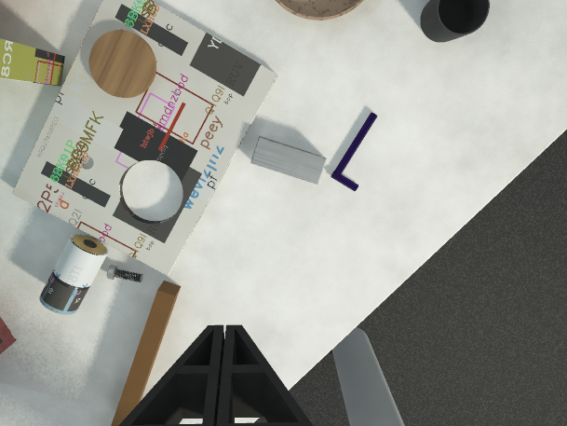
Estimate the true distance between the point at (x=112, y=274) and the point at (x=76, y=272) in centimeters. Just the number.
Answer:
3.1
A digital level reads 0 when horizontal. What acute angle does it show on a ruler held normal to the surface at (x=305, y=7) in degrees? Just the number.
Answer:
89
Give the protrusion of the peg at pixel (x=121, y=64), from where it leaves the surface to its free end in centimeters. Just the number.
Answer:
0.7
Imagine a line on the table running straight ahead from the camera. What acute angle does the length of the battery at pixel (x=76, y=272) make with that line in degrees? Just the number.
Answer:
35
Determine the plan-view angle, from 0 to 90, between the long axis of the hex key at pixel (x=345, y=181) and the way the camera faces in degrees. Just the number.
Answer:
36
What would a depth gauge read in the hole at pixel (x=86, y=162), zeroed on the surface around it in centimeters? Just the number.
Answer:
0.4
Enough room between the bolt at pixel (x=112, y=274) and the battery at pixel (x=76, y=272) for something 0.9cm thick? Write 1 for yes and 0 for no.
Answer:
0
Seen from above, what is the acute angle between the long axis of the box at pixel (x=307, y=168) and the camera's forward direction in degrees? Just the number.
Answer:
68
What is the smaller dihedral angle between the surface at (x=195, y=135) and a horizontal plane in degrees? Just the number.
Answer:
0
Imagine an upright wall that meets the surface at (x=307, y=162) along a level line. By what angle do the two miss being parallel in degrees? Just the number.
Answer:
90
